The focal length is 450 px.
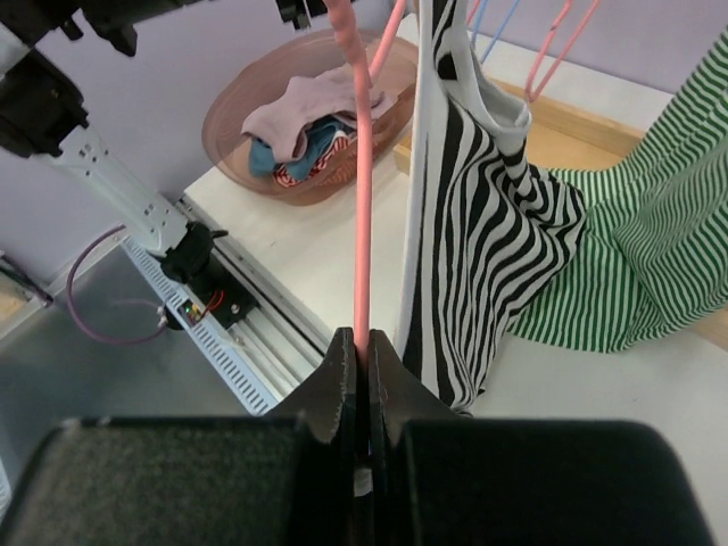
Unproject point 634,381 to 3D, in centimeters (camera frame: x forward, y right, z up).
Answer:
(54.3, 32.7, -12.8)

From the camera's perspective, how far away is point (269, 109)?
2.584ft

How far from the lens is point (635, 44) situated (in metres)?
0.756

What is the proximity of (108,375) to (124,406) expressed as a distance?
7.1 centimetres

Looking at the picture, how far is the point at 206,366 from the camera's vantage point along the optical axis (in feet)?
2.263

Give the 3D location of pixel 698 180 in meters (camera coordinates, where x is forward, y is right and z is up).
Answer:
(0.421, 0.316, 0.094)

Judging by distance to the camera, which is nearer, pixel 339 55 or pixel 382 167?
pixel 382 167

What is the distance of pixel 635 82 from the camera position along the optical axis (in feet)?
2.619

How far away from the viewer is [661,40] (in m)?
0.721

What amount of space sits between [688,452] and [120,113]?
3.257ft

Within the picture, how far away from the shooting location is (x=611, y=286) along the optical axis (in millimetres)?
558

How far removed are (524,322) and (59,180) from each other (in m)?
0.825

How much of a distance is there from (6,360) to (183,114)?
1.832 feet

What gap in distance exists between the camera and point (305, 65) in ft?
3.100

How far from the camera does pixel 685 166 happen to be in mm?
502

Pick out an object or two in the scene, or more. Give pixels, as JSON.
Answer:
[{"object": "striped cloth", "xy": [478, 228]}, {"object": "pink wire hanger", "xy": [358, 205]}]

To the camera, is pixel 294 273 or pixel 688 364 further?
pixel 294 273

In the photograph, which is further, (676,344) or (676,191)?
(676,344)
